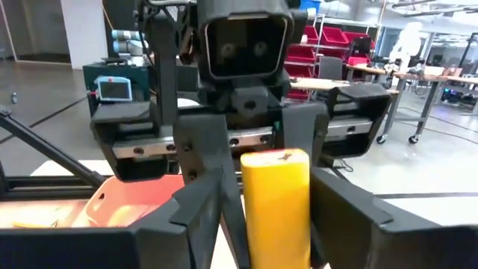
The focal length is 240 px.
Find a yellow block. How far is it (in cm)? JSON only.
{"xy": [276, 172], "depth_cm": 8.6}
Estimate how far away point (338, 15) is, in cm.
492.0
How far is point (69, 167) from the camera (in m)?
0.52
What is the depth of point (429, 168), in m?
2.77
